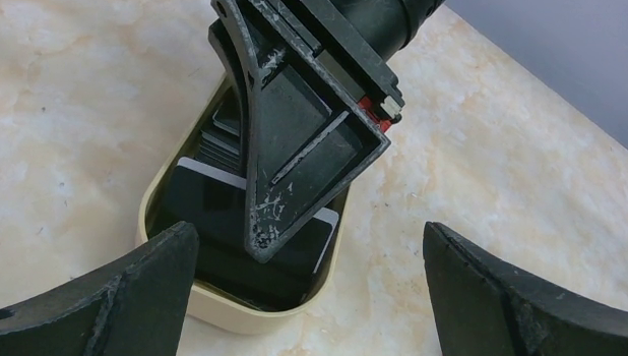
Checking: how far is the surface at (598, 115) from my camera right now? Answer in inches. It's roughly 23.7 in from the lens.
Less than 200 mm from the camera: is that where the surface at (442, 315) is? Yes.
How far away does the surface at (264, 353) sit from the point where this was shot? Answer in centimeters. I'd say 23.5 cm.
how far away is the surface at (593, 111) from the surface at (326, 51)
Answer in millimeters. Roughly 554 mm.
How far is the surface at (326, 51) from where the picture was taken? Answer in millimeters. Its depth is about 197 mm.
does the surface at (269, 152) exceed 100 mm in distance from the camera Yes.
